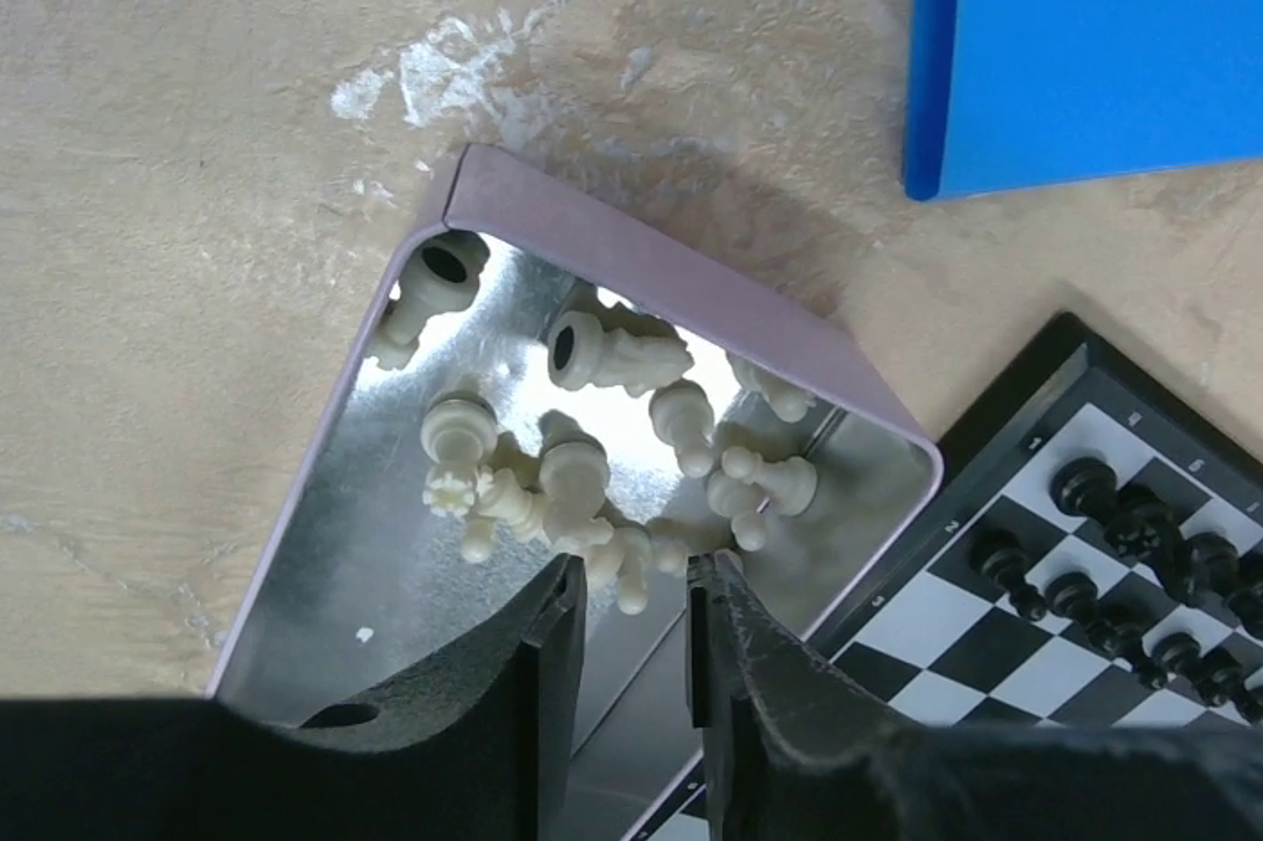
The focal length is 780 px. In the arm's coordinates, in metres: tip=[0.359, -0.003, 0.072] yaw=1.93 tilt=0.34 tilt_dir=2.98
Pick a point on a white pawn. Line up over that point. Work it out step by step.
White pawn: pixel (599, 359)
Where the gripper would land: (617, 425)
Error right in the image ≈ -0.005 m
Error up in the image ≈ 0.026 m
Image right, in the arm's axes = (cos(yaw), sin(yaw)) = (cos(1.93), sin(1.93)) = (-0.352, 0.936)
Image up, in the arm's axes = (-sin(yaw), cos(yaw)) = (-0.936, -0.352)
Move = error right × image right + error up × image up = -0.005 × (-0.352, 0.936) + 0.026 × (-0.936, -0.352) = (-0.023, -0.014) m
New position = tip + move = (0.359, -0.003) + (-0.023, -0.014) = (0.336, -0.017) m
Length of the move = √((-0.023)² + (-0.014)²) = 0.027 m
Lined up before moving (within 0.02 m)? 0.027 ≥ 0.02, so no
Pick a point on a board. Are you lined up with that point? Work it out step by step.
Board: pixel (926, 634)
Where the gripper would land: (617, 425)
Error right in the image ≈ 0.091 m
Error up in the image ≈ -0.077 m
Image right, in the arm's axes = (cos(yaw), sin(yaw)) = (cos(1.93), sin(1.93)) = (-0.352, 0.936)
Image up, in the arm's axes = (-sin(yaw), cos(yaw)) = (-0.936, -0.352)
Move = error right × image right + error up × image up = 0.091 × (-0.352, 0.936) + (-0.077) × (-0.936, -0.352) = (0.040, 0.112) m
New position = tip + move = (0.359, -0.003) + (0.040, 0.112) = (0.399, 0.109) m
Length of the move = √(0.040² + 0.112²) = 0.119 m
Lined up (within 0.02 m)? 0.119 ≥ 0.02, so no
